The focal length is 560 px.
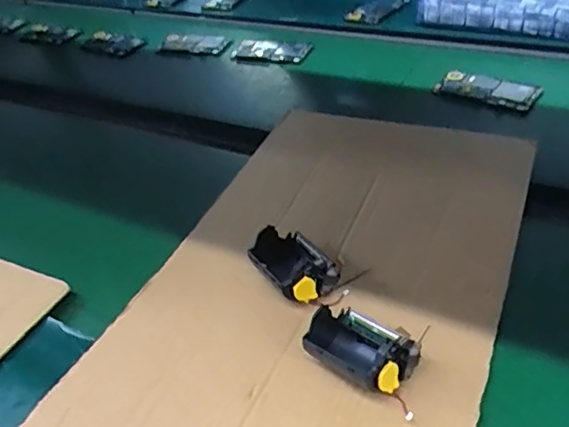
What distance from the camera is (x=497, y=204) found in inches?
20.93

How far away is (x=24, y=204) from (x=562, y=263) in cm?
74.9

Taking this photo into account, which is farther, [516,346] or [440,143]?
[440,143]

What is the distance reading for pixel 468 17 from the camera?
2.675 feet

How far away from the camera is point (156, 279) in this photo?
508 mm

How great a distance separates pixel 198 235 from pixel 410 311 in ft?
0.701

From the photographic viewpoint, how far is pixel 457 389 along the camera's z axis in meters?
0.396

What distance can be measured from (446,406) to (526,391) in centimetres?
6.1

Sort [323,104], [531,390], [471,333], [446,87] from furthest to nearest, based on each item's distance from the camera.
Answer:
[323,104] → [446,87] → [471,333] → [531,390]

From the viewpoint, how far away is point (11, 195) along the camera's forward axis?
878 millimetres

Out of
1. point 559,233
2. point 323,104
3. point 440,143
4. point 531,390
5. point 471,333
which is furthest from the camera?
point 323,104

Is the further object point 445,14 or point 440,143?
point 445,14

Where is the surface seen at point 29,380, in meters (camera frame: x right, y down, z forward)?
(-0.204, 0.133, 0.448)

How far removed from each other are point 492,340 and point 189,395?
0.232m

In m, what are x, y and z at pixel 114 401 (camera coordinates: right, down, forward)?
(-0.126, 0.138, 0.413)

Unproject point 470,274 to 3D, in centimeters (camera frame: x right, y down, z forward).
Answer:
(15.8, 5.1, 47.5)

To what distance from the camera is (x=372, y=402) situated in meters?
0.391

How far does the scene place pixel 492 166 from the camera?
56.1 centimetres

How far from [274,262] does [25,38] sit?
81.6 cm

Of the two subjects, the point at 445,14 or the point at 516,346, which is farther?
the point at 445,14

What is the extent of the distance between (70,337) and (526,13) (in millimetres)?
718

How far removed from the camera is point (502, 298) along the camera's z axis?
0.456 meters

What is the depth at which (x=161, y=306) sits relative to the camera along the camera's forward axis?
0.478 metres
